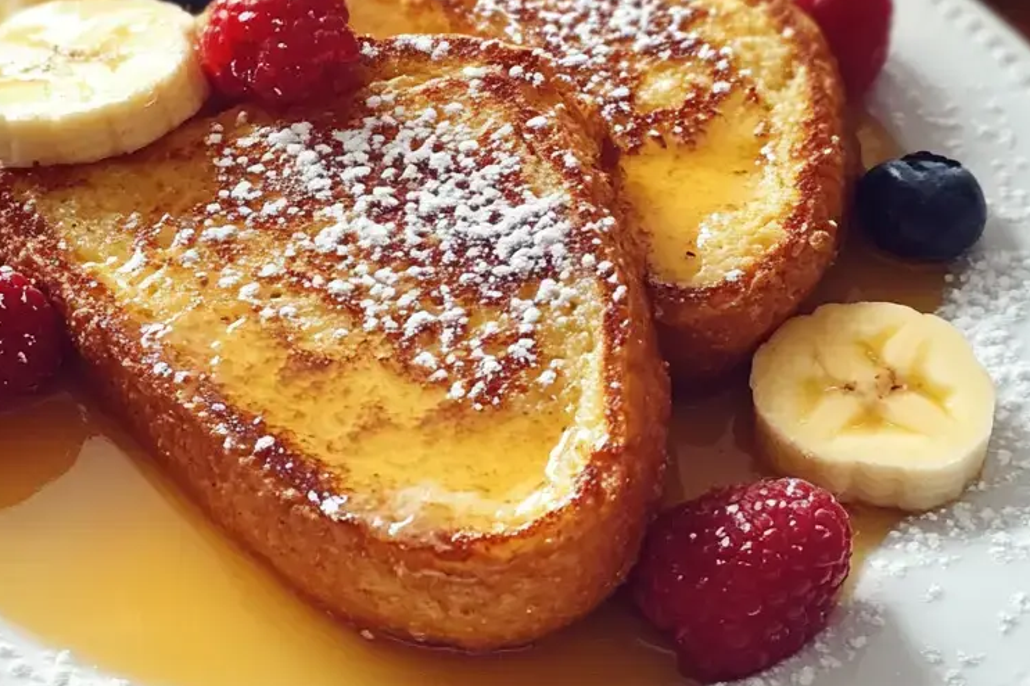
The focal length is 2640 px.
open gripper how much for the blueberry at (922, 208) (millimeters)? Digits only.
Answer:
16
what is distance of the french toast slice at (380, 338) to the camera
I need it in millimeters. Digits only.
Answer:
306
